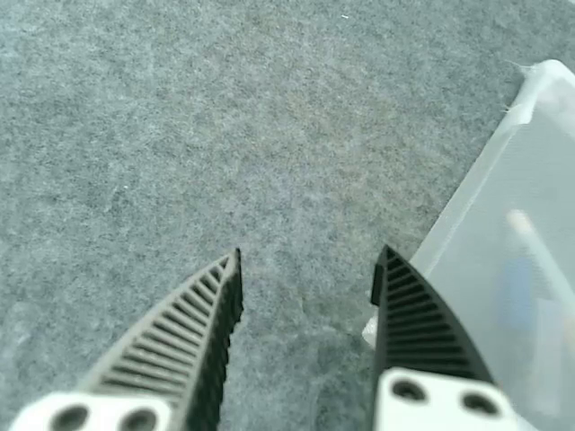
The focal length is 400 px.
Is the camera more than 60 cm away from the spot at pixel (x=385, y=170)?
no
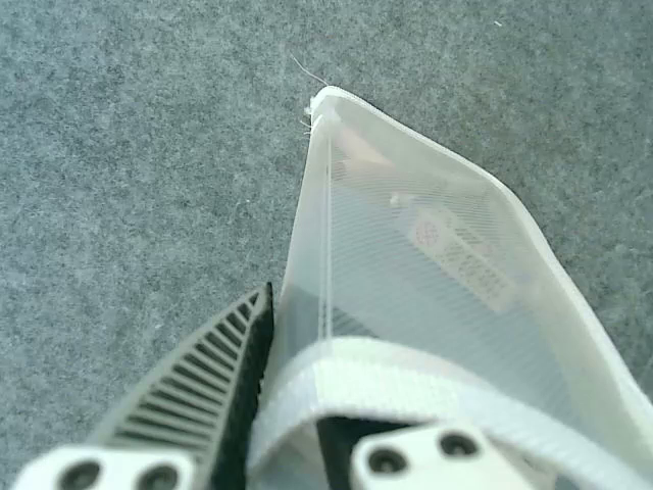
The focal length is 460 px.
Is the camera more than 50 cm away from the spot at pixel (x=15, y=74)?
no
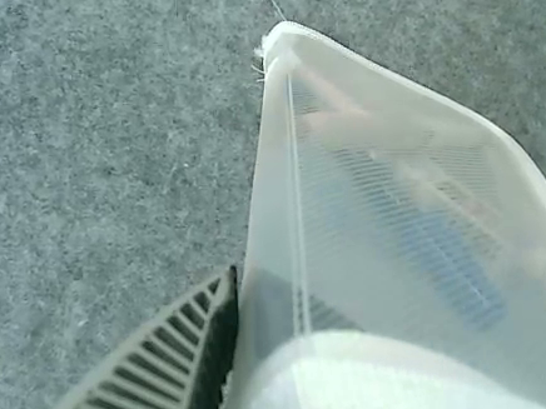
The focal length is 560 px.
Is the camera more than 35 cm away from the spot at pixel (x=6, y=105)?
no
